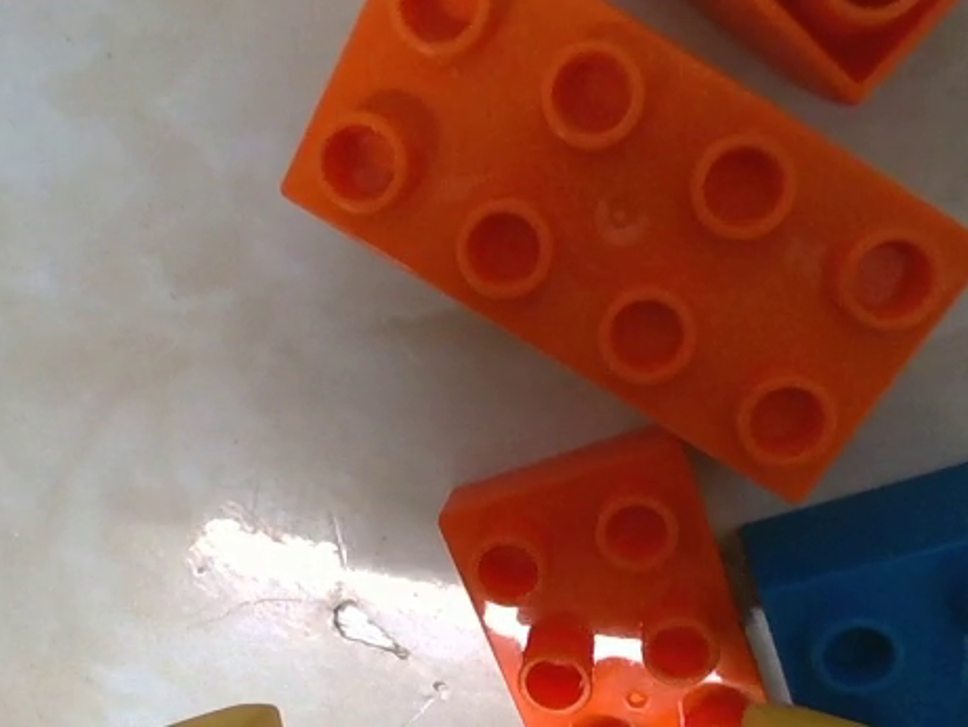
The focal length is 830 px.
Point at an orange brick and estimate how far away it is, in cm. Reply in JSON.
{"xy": [513, 139], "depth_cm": 7.9}
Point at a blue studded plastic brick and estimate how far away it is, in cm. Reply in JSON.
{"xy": [918, 597], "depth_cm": 8.9}
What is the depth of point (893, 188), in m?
0.076
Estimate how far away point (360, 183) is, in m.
0.083
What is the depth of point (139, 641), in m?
0.126
